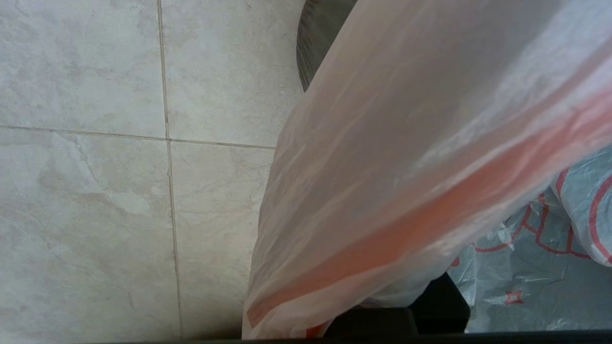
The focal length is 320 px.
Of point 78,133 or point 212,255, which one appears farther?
point 212,255

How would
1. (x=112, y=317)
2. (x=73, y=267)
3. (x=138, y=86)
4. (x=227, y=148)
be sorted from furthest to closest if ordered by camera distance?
(x=112, y=317) > (x=73, y=267) > (x=227, y=148) > (x=138, y=86)

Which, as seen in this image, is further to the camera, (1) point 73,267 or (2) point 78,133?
(1) point 73,267

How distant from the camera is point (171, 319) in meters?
0.49

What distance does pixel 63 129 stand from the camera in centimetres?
30.5

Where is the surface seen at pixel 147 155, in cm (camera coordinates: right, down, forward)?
(-16.9, -1.7, 33.3)

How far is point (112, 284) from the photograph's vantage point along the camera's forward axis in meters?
0.43

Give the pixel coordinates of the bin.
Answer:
[312,42]

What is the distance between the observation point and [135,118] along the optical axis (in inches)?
12.17

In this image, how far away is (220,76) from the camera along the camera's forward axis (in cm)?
29.9

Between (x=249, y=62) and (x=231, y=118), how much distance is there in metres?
0.06

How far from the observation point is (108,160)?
32.9 cm

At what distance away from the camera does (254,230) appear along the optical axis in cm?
41.7

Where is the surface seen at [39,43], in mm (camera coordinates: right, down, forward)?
(-224, -108, 263)

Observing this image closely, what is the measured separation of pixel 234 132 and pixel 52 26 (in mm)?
171

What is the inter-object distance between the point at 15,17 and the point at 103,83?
2.82 inches

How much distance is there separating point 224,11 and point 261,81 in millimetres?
68

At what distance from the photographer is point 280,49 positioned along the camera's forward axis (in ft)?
0.96
